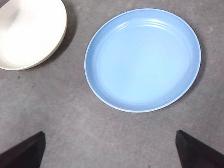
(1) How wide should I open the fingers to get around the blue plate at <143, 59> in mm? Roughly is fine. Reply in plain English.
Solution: Close to 199 millimeters.
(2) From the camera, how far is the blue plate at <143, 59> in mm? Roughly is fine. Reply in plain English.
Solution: I'd say 377 millimeters.
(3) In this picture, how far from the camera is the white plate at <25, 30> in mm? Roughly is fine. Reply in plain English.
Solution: Around 472 millimeters.
